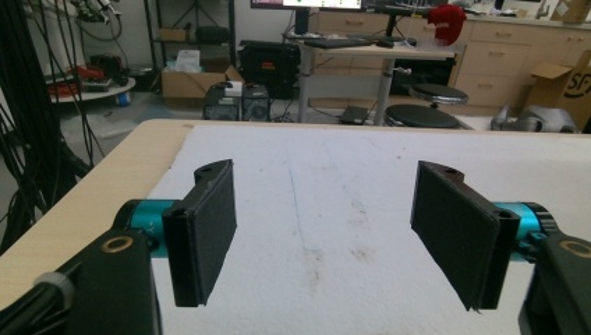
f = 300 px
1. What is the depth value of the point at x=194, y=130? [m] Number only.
0.43
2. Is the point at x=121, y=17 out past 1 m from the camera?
Yes
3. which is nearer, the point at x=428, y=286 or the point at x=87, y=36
point at x=428, y=286
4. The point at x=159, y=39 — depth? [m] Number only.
2.75
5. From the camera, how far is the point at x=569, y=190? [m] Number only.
0.34
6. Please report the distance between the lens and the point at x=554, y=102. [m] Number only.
2.53
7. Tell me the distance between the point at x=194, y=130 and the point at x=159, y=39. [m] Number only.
2.79
